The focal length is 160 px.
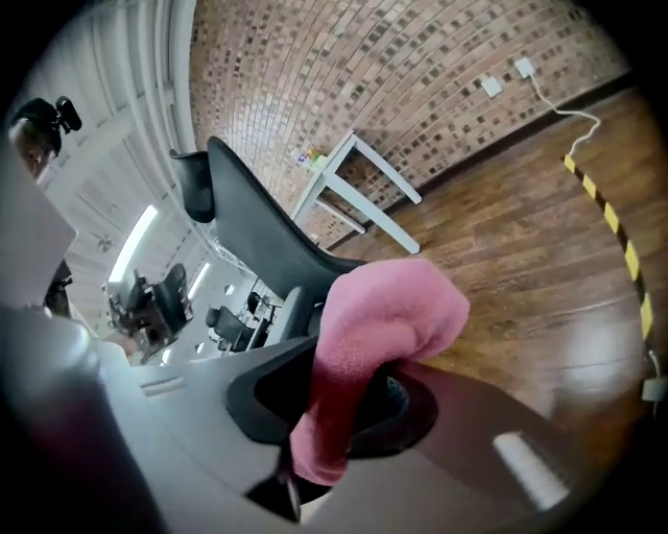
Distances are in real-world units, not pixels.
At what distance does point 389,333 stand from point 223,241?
75.0 cm

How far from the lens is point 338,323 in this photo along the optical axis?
7.8cm

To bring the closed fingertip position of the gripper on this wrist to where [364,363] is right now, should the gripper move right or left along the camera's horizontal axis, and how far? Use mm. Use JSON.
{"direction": "right", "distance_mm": 22}

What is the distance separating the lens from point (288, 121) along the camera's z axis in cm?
92.7

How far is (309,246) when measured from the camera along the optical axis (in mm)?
344

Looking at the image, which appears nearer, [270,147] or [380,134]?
[380,134]

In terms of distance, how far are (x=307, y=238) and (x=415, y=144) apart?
102.6 centimetres

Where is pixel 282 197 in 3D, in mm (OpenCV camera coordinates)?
(-623, -759, 1748)

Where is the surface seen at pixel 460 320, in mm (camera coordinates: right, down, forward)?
(78, 37, 78)

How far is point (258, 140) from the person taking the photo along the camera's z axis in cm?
112.5

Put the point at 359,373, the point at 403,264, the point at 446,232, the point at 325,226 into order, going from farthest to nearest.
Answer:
1. the point at 325,226
2. the point at 446,232
3. the point at 403,264
4. the point at 359,373

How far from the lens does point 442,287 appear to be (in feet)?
0.268

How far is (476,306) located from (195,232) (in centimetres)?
420.5

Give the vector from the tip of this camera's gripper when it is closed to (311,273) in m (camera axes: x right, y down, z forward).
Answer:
(-0.053, -0.021, 0.298)

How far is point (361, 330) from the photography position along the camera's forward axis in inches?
2.98

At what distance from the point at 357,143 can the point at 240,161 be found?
913 mm

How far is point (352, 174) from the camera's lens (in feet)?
3.942

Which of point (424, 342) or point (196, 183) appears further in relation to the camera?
point (196, 183)

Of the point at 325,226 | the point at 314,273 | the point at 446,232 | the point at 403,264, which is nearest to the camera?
the point at 403,264

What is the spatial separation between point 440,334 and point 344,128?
49.03 inches

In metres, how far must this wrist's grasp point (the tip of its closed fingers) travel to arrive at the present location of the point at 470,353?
0.641

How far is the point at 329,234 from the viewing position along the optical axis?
82.03 inches

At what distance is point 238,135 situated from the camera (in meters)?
1.099

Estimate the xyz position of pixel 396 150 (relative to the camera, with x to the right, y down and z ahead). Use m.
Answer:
(0.416, -0.752, 0.902)

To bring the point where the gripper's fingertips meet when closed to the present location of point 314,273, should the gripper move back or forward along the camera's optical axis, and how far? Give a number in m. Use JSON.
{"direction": "forward", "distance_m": 0.290}

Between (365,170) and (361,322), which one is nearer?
(361,322)

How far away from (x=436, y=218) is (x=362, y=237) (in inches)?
35.12
